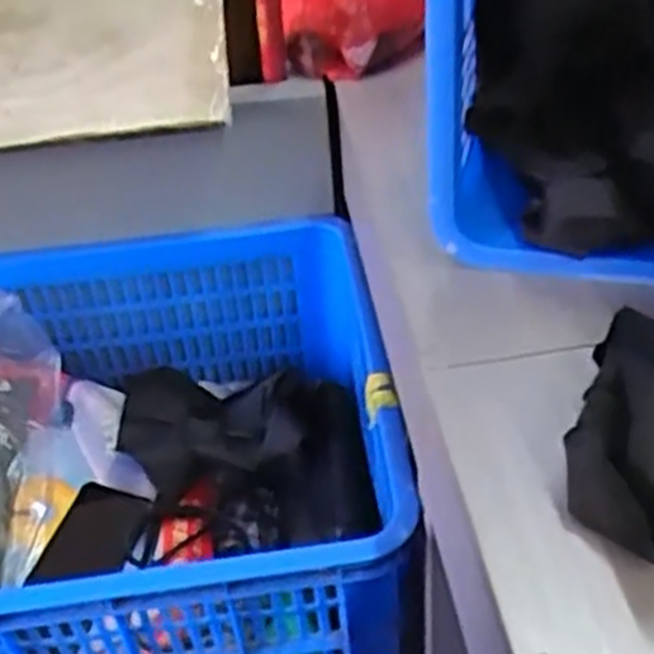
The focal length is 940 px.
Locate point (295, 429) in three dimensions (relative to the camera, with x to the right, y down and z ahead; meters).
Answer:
(-0.029, 0.096, 0.889)

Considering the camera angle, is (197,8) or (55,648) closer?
(55,648)

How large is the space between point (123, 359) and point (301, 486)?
265 millimetres

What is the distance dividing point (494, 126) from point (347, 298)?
36.1 centimetres

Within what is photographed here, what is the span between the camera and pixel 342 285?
0.958m

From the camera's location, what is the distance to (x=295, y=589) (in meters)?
0.665

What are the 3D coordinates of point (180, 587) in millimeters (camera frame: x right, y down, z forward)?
(-99, 176, 646)

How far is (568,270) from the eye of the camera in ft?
2.078

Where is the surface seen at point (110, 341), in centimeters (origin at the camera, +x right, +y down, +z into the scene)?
(-22.7, 1.5, 99.5)

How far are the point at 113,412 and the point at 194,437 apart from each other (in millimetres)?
106

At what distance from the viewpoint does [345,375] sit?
39.82 inches

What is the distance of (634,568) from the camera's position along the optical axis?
0.463 meters

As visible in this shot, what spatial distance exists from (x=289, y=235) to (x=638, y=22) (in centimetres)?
43.0

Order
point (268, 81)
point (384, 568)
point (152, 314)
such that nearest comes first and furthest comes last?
point (384, 568) < point (268, 81) < point (152, 314)

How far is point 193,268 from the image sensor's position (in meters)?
0.946

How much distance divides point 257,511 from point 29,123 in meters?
0.426

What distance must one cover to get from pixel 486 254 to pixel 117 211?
49.6cm

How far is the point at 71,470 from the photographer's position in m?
0.918

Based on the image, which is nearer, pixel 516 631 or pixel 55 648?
pixel 516 631

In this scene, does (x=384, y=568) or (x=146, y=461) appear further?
(x=146, y=461)

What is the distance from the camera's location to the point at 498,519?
502 millimetres

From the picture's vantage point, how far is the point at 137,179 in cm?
98.7

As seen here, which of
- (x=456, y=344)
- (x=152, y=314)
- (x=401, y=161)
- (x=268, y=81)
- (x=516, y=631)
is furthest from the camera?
(x=152, y=314)
